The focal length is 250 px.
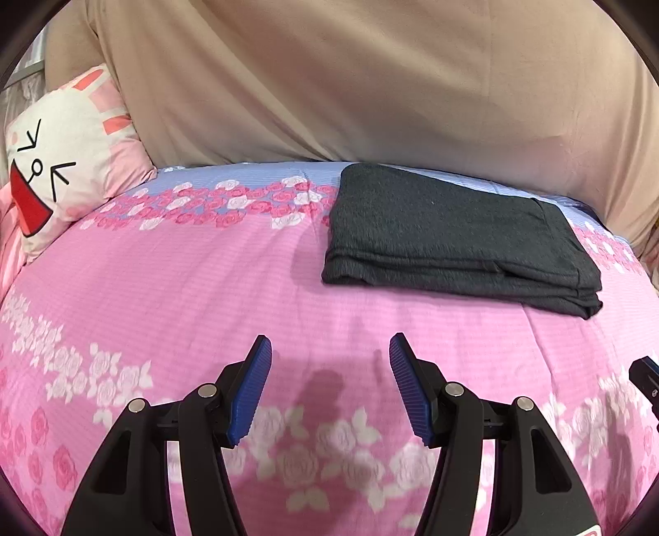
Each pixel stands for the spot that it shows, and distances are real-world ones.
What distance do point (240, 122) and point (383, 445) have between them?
1.513 feet

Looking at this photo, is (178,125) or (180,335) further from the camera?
(178,125)

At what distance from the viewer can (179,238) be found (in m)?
0.25

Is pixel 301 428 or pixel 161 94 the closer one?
pixel 301 428

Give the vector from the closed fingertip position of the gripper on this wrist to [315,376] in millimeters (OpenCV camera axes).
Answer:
(-9, 24, 14)

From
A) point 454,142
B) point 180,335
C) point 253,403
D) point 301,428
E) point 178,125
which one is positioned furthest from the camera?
point 178,125

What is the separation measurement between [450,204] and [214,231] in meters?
0.27

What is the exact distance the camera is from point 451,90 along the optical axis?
23.8cm

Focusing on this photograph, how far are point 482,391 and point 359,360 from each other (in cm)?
8.5

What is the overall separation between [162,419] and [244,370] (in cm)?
3.7

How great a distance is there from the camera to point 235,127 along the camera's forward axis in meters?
0.36

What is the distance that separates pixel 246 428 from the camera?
74 mm

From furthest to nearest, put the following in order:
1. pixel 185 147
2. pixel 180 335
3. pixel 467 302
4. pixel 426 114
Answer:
pixel 185 147, pixel 426 114, pixel 467 302, pixel 180 335

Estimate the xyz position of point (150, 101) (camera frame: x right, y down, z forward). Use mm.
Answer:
(-349, -339, 307)

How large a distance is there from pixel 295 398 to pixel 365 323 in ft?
0.23

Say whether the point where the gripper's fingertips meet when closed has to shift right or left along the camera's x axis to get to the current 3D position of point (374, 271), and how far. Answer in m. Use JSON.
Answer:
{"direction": "right", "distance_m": 0.032}

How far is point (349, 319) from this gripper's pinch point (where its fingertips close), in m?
0.05

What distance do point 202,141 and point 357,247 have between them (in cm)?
41.3

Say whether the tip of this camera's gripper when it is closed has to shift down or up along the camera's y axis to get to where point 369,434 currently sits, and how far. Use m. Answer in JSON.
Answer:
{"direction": "down", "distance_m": 0.050}

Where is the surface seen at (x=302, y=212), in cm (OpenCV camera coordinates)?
(-3.2, -7.3, 28.3)

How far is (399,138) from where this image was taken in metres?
0.34

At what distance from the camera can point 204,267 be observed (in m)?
0.21

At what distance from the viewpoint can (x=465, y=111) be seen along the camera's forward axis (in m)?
0.26

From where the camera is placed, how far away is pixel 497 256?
167 mm

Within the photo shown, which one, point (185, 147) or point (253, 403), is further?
point (185, 147)

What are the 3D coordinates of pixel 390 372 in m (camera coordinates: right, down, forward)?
(0.037, 0.058, 0.147)

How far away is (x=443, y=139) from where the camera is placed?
31.4 cm
